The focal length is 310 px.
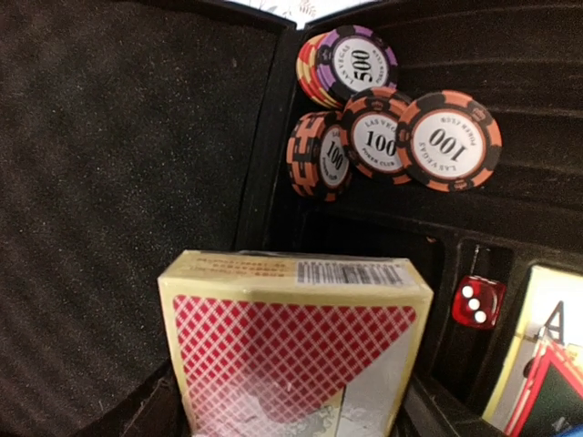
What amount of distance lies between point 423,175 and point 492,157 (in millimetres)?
28

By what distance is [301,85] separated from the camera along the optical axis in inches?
5.30

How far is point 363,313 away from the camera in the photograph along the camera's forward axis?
0.216ft

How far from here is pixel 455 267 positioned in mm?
94

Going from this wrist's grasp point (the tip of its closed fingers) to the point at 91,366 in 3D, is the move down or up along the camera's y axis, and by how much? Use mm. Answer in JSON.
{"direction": "down", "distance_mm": 35}

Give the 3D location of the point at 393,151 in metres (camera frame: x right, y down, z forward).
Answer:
(0.042, -0.025, 0.119)

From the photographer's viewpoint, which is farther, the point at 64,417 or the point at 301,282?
the point at 64,417

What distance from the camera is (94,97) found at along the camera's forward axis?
0.129m

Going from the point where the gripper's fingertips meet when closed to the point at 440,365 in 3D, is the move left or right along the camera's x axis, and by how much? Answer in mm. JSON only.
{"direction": "right", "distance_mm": 55}

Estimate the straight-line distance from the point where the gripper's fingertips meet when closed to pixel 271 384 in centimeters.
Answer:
2.5

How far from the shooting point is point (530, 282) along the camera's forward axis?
0.235 feet

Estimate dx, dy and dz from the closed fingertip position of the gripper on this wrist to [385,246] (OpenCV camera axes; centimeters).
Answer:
(3.9, -3.9, 2.9)

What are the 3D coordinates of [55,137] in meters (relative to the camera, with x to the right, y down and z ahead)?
(-0.118, -0.038, 0.123)

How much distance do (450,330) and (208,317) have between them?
3.23 inches

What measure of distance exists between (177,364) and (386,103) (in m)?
0.110

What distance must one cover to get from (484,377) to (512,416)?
0.018 metres

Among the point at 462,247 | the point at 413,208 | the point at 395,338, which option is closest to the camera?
the point at 395,338

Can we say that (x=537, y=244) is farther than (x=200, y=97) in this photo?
No

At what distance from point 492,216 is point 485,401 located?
6.3cm

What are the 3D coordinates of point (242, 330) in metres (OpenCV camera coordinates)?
(-0.011, 0.027, 0.068)

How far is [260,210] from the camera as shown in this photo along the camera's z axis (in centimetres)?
14.8

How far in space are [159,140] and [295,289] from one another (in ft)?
0.375

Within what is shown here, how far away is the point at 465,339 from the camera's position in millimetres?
90

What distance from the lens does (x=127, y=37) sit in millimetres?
130

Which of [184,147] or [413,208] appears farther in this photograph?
[184,147]

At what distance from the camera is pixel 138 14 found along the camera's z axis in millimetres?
130

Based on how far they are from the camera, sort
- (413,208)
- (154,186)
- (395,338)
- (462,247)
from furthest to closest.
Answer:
(154,186)
(413,208)
(462,247)
(395,338)
